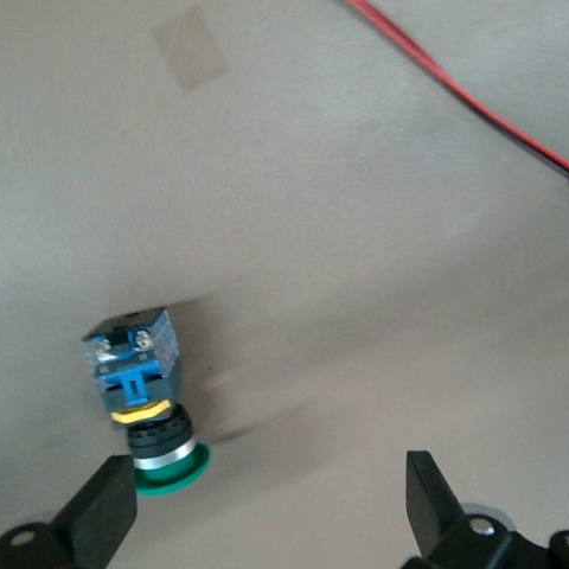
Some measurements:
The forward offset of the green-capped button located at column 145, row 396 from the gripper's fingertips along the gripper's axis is 3.1 centimeters.
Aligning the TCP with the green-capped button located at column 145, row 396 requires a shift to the left.
